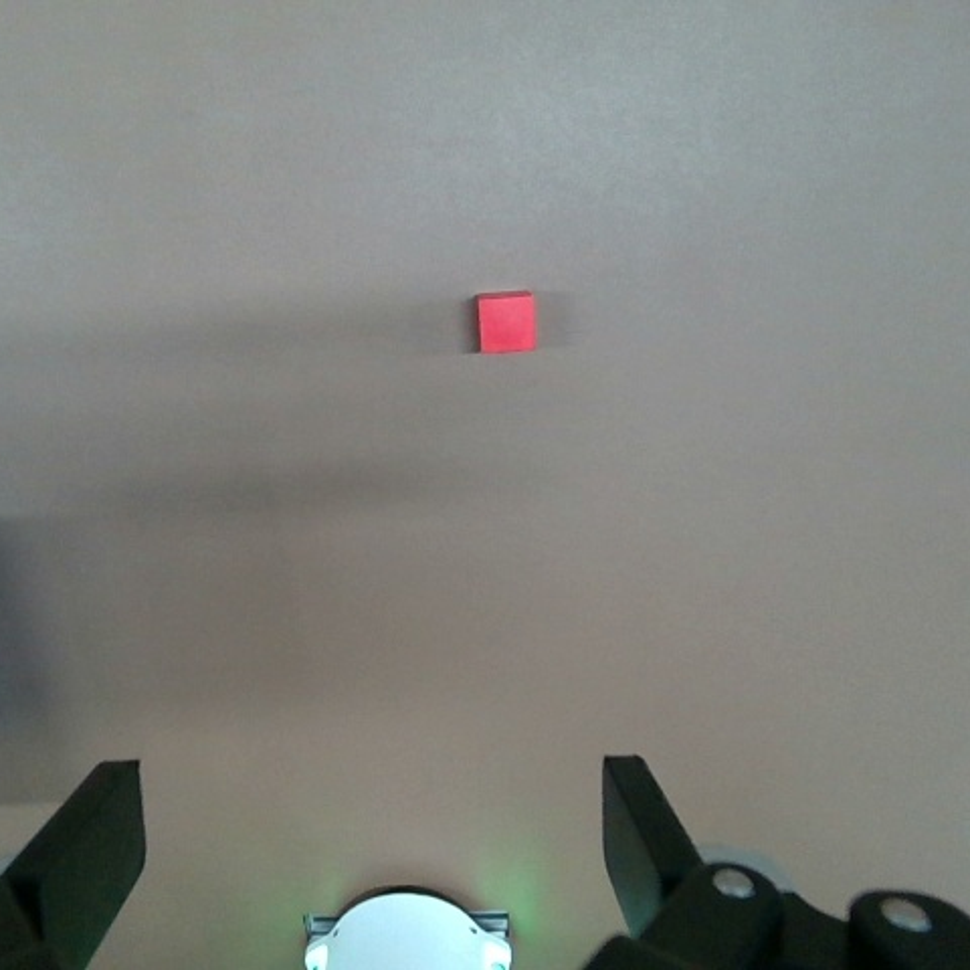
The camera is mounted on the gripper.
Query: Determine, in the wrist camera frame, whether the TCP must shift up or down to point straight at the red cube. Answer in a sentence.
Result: In the gripper's camera frame, the direction toward the red cube is up.
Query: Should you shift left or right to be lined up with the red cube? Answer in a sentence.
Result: Measured against the claw, the red cube lies right.
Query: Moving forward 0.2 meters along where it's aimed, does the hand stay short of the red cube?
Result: yes
